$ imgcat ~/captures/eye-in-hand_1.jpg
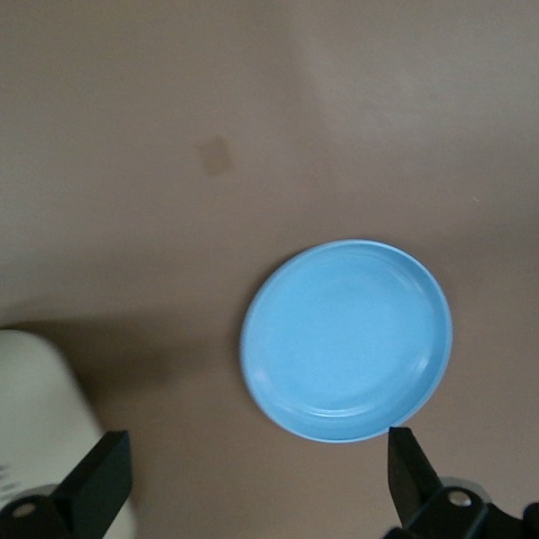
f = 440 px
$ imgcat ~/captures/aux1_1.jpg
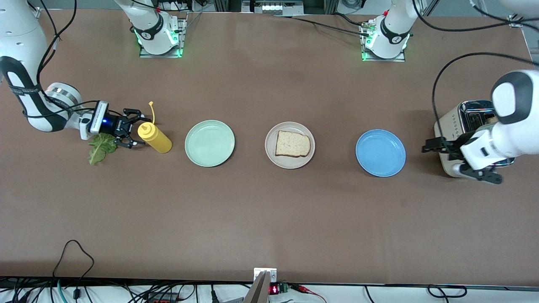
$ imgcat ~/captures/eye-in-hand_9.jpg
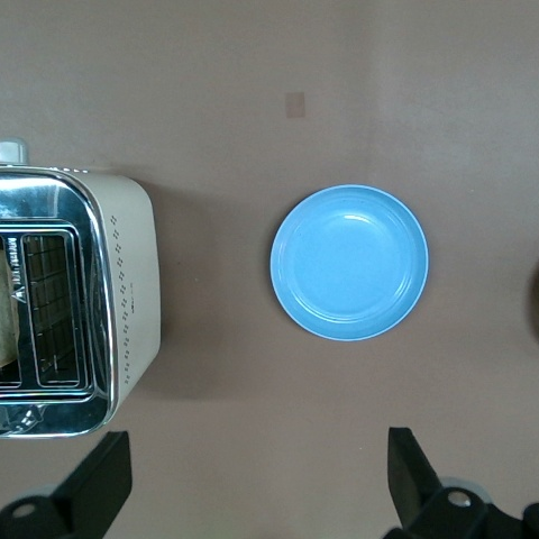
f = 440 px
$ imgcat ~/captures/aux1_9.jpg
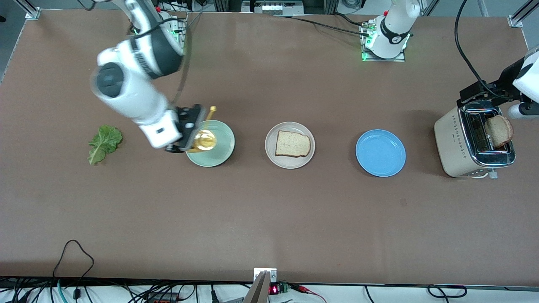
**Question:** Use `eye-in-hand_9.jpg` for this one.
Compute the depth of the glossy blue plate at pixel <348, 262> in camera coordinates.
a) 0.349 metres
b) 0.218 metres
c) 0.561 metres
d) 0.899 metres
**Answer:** c) 0.561 metres

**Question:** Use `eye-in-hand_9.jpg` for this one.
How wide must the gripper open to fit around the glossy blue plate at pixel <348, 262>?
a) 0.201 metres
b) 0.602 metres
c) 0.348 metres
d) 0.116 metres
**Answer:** a) 0.201 metres

